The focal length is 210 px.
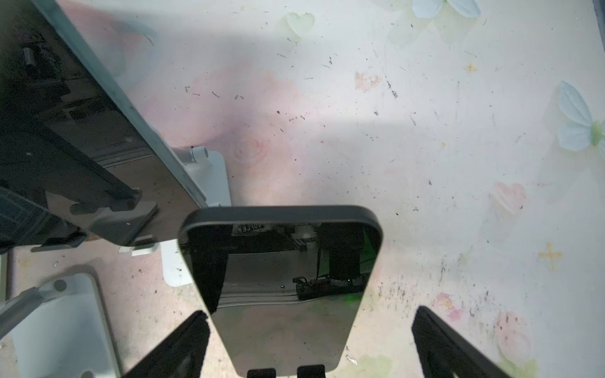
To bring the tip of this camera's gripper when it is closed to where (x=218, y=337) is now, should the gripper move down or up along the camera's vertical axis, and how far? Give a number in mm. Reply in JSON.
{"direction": "down", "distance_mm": 65}

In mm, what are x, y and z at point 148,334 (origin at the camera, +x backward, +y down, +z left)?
(-185, 111, 140)

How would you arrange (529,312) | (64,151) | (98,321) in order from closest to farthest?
(64,151), (98,321), (529,312)

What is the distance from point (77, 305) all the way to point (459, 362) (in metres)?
0.270

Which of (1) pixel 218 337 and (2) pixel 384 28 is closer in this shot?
(1) pixel 218 337

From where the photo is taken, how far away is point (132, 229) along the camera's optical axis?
0.141m

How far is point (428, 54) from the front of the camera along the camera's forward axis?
256mm

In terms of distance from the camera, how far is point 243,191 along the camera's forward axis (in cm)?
21.2

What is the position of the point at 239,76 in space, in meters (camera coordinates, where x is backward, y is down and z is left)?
(-0.235, -0.125, 0.076)

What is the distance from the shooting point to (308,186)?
0.217 m

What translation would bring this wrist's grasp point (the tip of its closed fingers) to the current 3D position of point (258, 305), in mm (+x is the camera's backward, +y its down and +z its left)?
(-1, -5, 21)

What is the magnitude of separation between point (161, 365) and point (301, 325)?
0.063m

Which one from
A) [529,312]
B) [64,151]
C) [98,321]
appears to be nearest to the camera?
[64,151]

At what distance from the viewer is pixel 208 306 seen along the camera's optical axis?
0.298 ft

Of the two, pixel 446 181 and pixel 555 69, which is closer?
pixel 446 181

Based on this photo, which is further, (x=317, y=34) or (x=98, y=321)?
(x=317, y=34)

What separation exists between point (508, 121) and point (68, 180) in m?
0.382

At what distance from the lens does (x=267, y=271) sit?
8.1cm

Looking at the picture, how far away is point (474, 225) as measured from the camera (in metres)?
0.221

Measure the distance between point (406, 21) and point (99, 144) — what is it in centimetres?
32.7

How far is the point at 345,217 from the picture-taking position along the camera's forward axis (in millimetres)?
68

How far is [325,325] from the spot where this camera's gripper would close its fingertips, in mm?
25

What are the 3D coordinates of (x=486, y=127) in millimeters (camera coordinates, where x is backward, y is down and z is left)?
(-243, -75, -204)

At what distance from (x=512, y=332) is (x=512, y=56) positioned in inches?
11.70

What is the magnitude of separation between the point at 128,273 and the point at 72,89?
0.179 metres

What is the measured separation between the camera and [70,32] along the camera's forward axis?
62 millimetres

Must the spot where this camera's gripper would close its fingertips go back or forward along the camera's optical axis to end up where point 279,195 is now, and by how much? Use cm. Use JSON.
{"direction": "forward", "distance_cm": 11.9}
